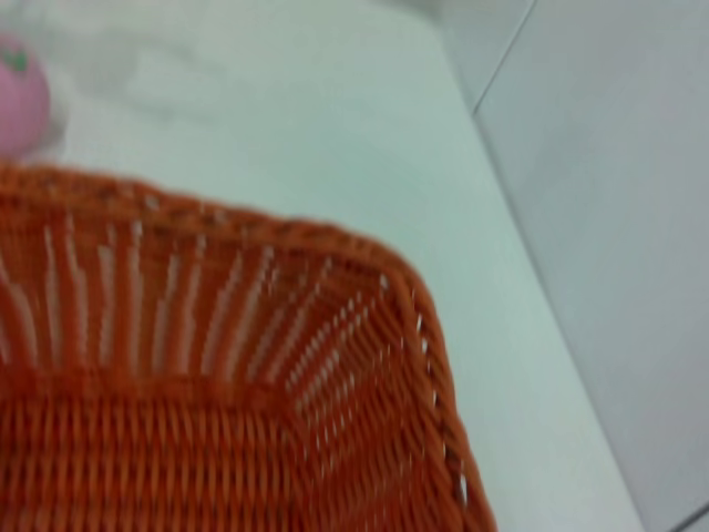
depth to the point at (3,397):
301 mm.
